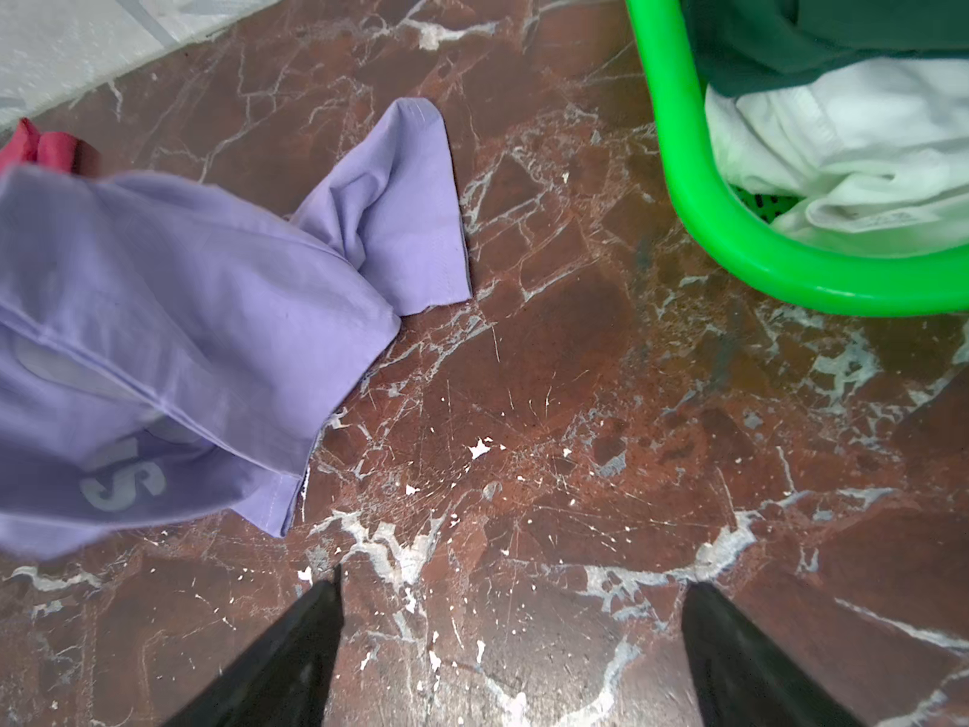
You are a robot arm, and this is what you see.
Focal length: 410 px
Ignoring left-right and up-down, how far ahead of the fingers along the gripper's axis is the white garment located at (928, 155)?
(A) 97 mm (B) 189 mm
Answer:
(A)
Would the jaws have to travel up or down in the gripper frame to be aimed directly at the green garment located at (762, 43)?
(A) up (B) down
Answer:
(A)
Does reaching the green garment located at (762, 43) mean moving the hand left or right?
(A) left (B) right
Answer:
(B)
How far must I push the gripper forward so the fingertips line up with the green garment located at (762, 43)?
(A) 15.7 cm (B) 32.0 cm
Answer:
(A)
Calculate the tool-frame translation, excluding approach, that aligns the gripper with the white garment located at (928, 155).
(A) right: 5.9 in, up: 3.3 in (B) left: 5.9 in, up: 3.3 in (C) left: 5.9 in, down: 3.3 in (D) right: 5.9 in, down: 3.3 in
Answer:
(A)
